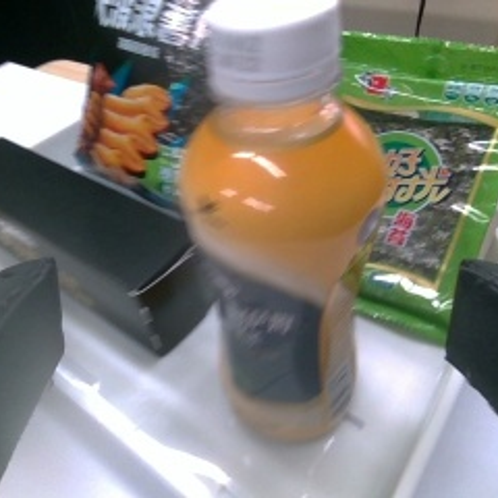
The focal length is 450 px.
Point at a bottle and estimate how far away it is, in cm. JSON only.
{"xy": [279, 223], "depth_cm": 11.7}
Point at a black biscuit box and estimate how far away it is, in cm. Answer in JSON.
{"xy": [75, 235], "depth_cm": 22.3}
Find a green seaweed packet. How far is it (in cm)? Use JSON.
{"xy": [438, 164], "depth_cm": 23.5}
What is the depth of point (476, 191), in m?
0.222
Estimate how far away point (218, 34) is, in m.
0.111
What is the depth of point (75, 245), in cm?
21.9
